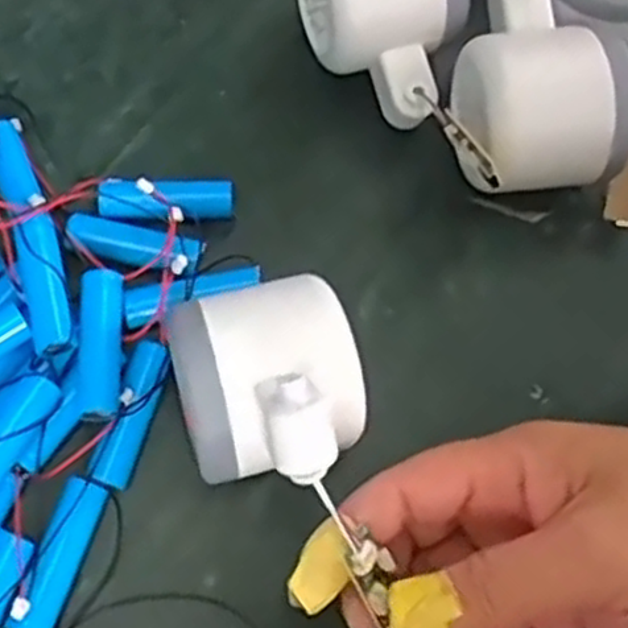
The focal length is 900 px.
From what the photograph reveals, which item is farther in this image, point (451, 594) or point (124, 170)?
point (124, 170)

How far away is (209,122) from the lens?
361 mm

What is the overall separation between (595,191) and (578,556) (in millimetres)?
168

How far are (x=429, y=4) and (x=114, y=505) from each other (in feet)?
0.704

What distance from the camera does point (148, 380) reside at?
0.310m

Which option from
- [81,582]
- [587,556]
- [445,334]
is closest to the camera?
[587,556]

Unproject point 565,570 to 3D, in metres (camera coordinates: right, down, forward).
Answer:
(0.064, 0.065, 0.240)

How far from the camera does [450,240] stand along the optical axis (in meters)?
0.352

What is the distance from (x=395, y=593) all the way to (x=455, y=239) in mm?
145

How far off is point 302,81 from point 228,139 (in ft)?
0.133

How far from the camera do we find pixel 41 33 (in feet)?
1.204

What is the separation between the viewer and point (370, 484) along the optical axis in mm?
275

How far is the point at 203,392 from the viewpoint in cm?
27.1

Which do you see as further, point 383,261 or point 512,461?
point 383,261

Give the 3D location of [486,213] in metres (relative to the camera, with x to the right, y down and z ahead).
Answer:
(0.068, -0.040, 0.360)

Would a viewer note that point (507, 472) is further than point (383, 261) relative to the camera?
No

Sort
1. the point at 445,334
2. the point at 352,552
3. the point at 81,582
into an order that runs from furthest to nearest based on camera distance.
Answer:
the point at 445,334 > the point at 81,582 > the point at 352,552

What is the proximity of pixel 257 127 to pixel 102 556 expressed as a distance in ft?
0.565

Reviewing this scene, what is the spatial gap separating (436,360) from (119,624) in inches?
5.59

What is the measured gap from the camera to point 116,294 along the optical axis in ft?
1.029

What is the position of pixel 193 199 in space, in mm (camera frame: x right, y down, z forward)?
(-45, -43, 334)

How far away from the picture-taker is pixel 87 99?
14.12 inches

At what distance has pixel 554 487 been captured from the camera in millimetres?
260
